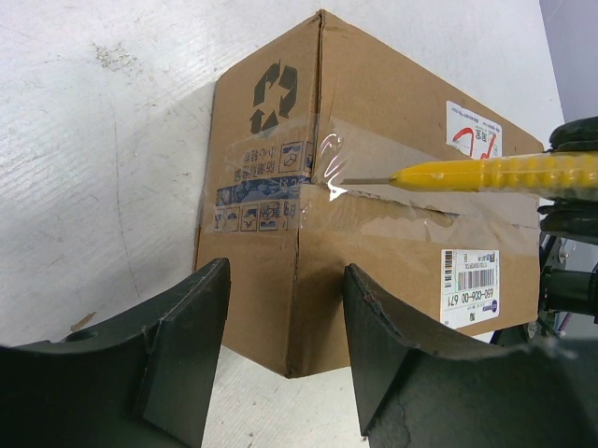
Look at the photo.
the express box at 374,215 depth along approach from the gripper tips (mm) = 26
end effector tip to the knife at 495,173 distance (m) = 0.084
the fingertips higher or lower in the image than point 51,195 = lower
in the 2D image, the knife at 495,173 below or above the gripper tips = above
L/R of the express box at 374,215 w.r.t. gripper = right
